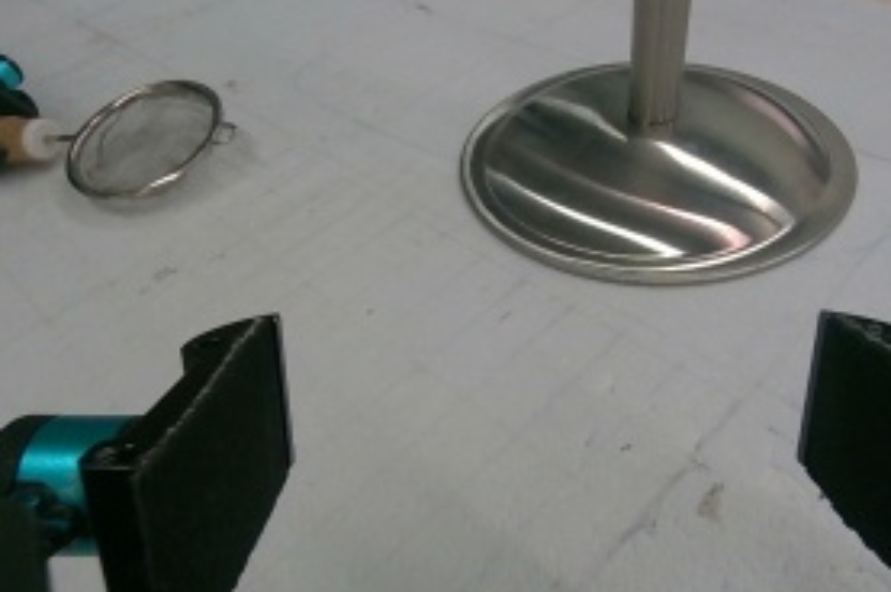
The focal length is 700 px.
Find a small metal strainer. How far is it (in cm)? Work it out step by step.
Pixel: (139, 143)
Edges: (79, 189), (210, 90)
Apparent size = sqrt((210 - 79)^2 + (189 - 90)^2) = 164 px
Real size ≈ 7.4 cm
Distance from the camera = focal length * real size / apparent size = 700 * 7.4 / 164 = 31.6 cm
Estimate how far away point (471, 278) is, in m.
0.236
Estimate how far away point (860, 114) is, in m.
0.278
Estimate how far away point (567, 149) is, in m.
0.271
